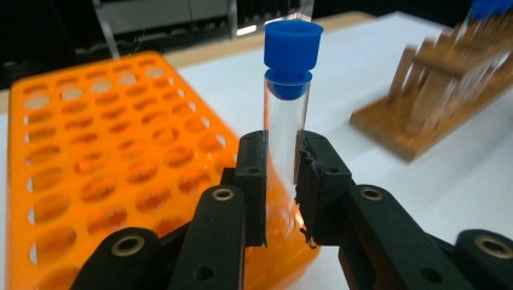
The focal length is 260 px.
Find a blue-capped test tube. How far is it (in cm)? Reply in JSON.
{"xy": [293, 35], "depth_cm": 5.8}
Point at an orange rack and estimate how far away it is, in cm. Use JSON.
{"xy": [124, 145], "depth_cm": 16.5}
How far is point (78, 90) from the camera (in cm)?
21.2
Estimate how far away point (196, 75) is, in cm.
33.0
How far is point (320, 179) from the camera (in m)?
0.076
